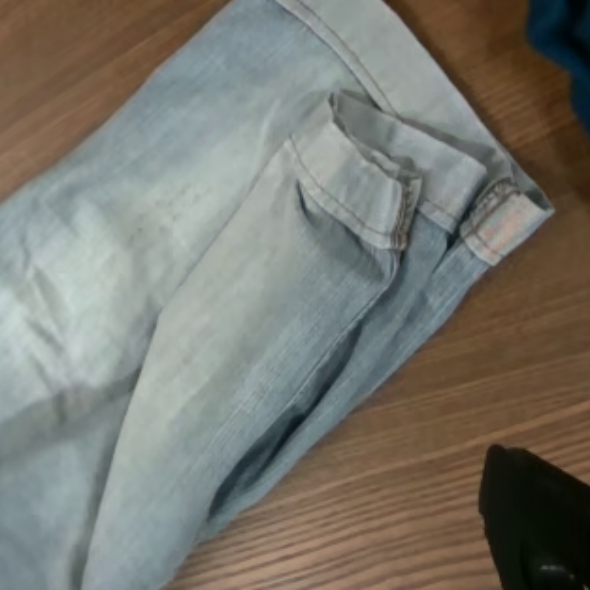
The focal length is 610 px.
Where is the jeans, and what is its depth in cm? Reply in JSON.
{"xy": [65, 389], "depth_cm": 36.5}
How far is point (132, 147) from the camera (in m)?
0.340
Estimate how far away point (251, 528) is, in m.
0.339
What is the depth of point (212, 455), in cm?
30.7
